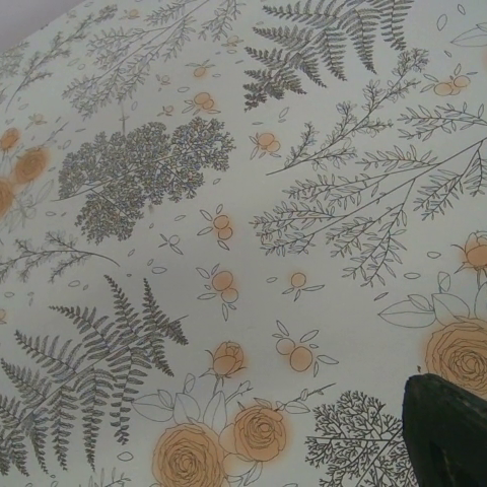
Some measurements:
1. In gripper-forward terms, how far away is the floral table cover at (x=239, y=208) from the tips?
18.0 cm
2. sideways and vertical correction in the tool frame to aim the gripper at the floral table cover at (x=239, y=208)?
2.8 cm to the right / 2.3 cm down
